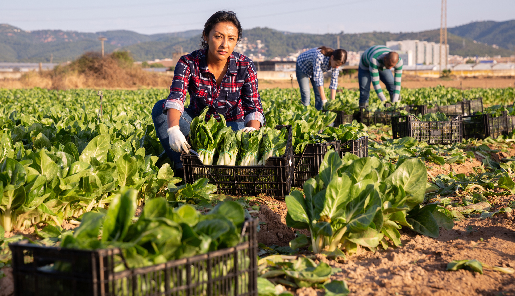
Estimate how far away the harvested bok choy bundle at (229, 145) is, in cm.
329.3
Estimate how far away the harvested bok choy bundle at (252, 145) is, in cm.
329.1
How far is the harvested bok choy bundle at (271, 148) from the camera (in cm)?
326.6
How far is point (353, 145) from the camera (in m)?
3.82
